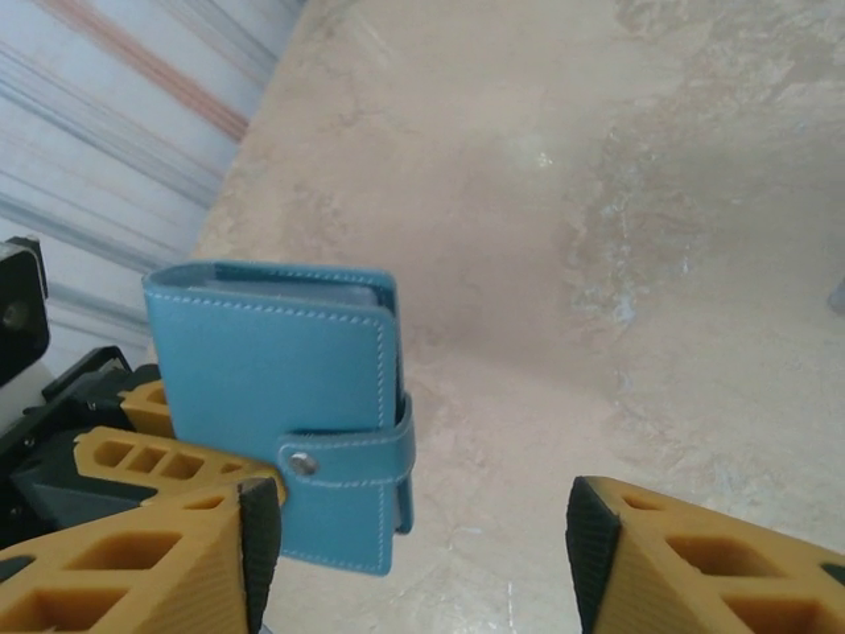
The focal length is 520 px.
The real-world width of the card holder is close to 78 mm.
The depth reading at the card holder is 145 mm.
